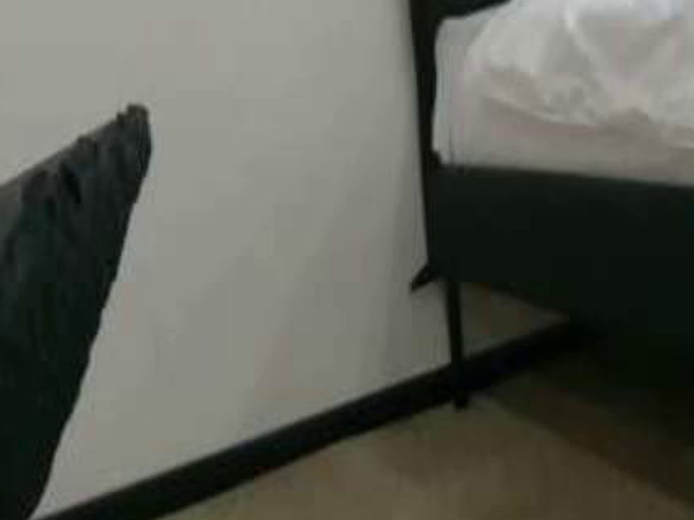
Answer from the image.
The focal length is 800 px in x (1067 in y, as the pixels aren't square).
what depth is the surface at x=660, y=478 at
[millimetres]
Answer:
1069 mm
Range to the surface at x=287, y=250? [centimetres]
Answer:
128.0 cm
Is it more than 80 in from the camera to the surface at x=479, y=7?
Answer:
No
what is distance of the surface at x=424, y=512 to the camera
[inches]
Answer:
43.5 in
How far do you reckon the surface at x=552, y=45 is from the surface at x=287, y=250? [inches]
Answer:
19.5 in
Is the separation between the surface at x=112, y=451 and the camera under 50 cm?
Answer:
No
